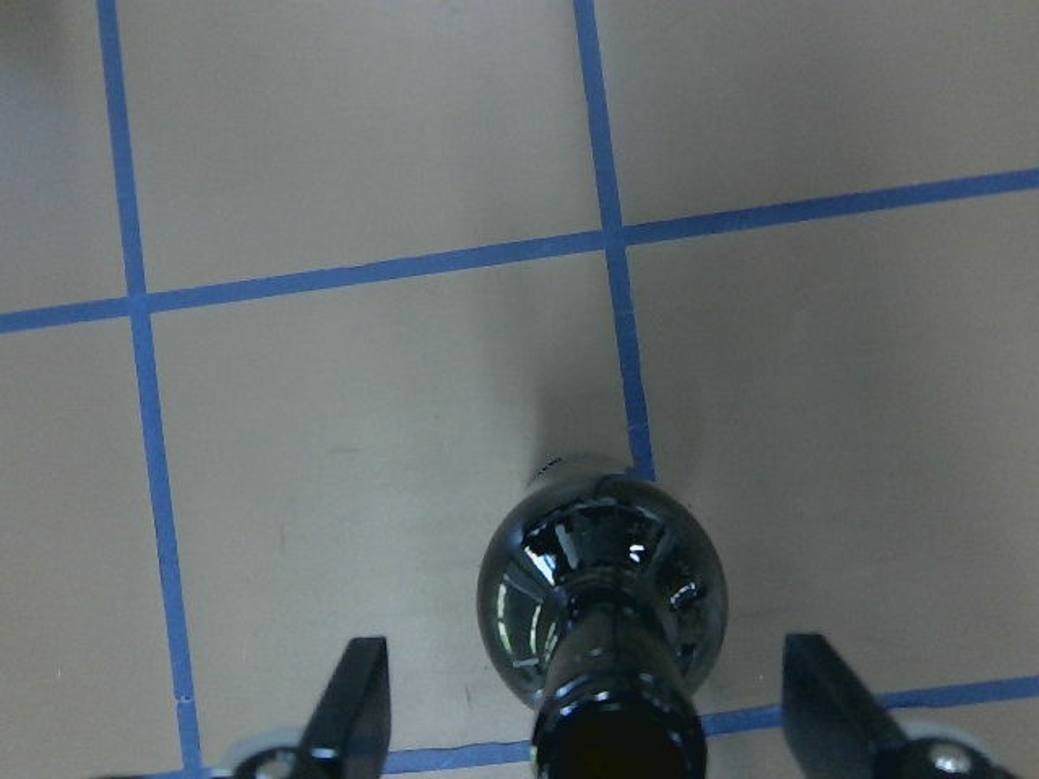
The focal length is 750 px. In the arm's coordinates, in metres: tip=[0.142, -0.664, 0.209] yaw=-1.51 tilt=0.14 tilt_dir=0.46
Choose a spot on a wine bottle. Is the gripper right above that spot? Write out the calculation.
Wine bottle: pixel (601, 568)
Spot straight below the gripper: (582, 661)
Error right in the image ≈ 0.006 m
Error up in the image ≈ 0.015 m
Image right, in the arm's axes = (cos(yaw), sin(yaw)) = (cos(-1.51), sin(-1.51)) = (0.061, -0.998)
Image up, in the arm's axes = (-sin(yaw), cos(yaw)) = (0.998, 0.061)
Move = error right × image right + error up × image up = 0.006 × (0.061, -0.998) + 0.015 × (0.998, 0.061) = (0.015, -0.005) m
Target = tip + move = (0.142, -0.664) + (0.015, -0.005) = (0.157, -0.669) m
Length of the move = √(0.015² + (-0.005)²) = 0.016 m
Lined up (within 0.02 m)? 0.016 < 0.02, so yes
